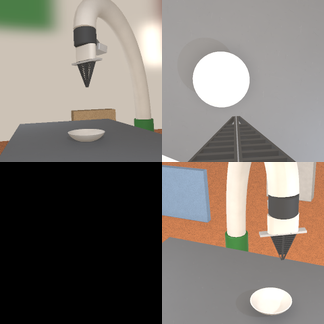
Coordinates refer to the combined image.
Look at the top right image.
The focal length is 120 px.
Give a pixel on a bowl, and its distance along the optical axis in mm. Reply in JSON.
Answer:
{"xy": [221, 79], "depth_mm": 272}

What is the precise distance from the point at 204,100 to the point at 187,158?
17.3 centimetres

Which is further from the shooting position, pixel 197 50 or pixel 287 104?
pixel 287 104

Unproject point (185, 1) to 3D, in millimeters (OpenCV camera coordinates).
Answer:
(-115, -159, 242)

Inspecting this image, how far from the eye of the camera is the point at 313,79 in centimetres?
29.5

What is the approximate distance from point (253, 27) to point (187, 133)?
28.7cm

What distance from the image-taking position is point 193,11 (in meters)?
0.25

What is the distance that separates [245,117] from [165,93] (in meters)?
0.19

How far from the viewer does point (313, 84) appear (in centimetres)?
29.7

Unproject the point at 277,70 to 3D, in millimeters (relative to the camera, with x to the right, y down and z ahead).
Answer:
(77, -23, 284)

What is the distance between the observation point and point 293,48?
278 mm

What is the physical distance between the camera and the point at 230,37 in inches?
10.31

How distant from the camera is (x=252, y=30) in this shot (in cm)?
26.3

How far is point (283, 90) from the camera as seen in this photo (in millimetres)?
293

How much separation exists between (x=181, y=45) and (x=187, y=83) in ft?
0.27

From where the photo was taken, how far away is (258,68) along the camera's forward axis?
279 mm
